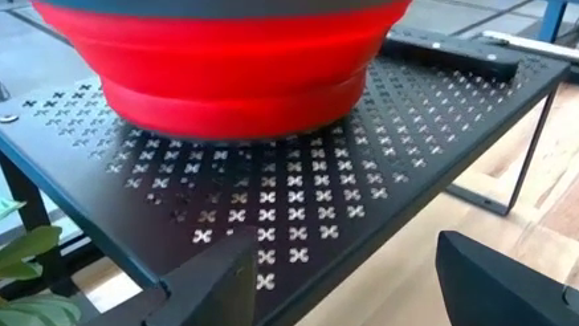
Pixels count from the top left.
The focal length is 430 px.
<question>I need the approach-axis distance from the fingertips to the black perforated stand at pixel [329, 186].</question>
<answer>78 millimetres.</answer>
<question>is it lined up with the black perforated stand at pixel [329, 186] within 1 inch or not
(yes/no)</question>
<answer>Yes.</answer>
